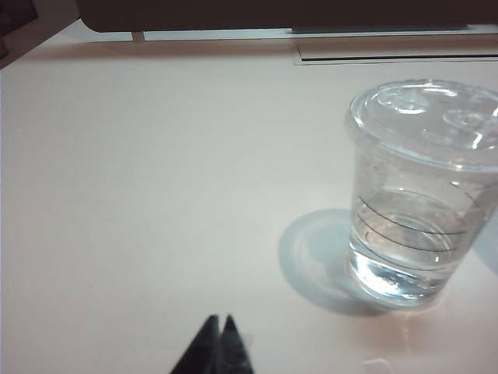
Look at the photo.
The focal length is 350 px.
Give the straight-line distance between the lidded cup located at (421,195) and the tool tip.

12.2 cm

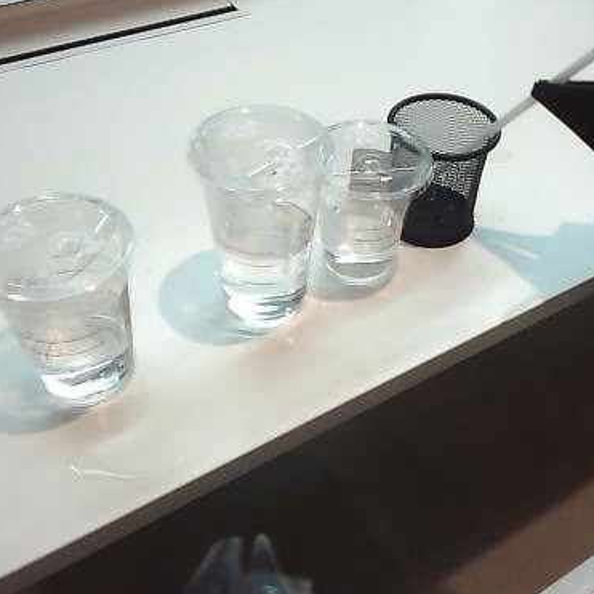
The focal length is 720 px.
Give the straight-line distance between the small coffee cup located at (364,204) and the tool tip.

43.4 cm

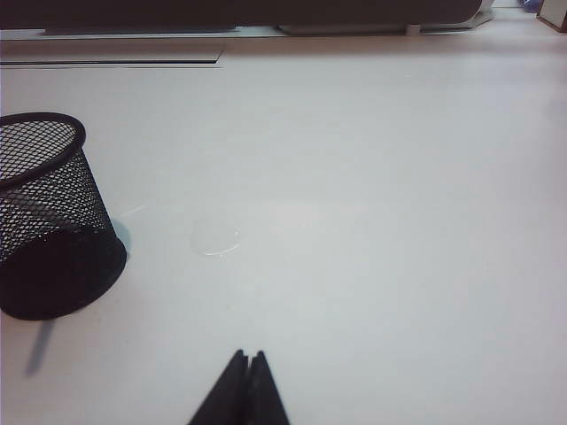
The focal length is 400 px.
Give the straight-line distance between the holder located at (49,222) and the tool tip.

19.0 cm

